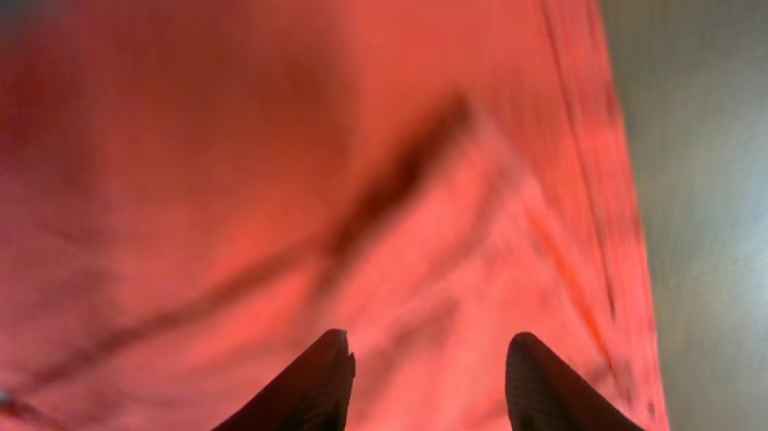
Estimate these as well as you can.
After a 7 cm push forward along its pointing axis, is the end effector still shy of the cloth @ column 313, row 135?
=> Yes.
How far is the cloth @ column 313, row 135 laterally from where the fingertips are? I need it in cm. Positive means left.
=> 6.1
